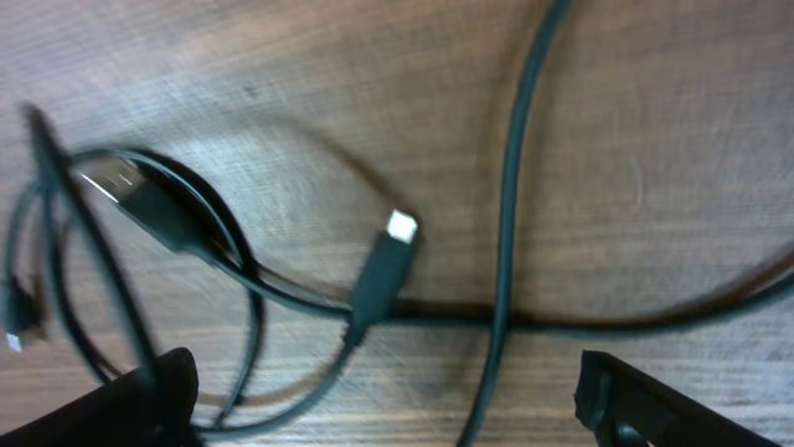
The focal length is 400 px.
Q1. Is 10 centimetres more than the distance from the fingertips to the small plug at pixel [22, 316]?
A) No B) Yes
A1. A) No

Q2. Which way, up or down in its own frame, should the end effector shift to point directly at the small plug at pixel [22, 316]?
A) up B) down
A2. B) down

